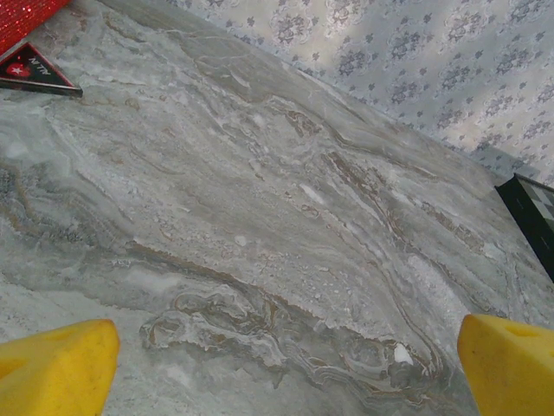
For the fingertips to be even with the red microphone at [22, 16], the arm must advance 24.2 cm.
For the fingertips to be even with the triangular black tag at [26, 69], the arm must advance 22.0 cm.
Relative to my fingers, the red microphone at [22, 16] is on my left.
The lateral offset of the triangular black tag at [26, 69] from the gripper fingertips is 20.6 cm to the left.
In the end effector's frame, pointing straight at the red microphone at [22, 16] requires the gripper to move up.
